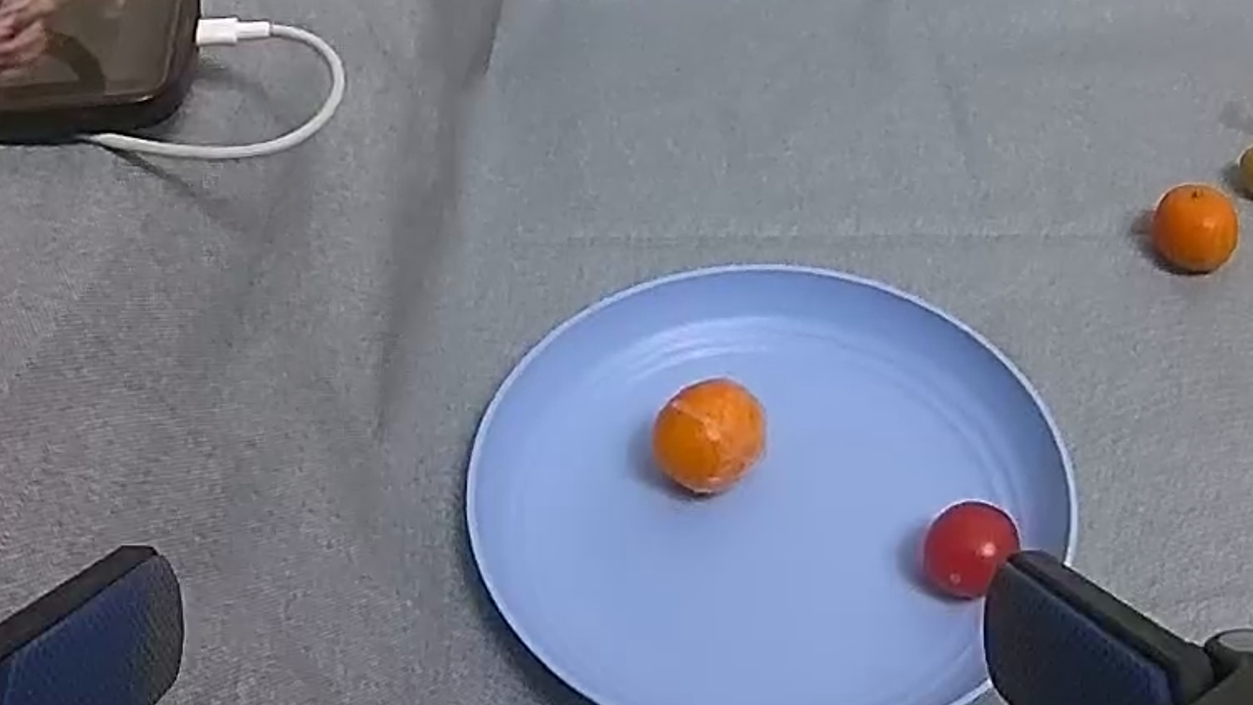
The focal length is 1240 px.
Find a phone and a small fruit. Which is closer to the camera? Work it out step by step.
Phone: pixel (40, 54), depth ≈ 33.7 cm
Small fruit: pixel (713, 429), depth ≈ 39.8 cm
Compare the depths: 33.7 < 39.8
Answer: phone
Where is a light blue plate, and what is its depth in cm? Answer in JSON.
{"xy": [770, 617], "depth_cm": 37.6}
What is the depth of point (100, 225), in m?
0.317
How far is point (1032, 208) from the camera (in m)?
0.521
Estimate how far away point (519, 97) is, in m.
0.591
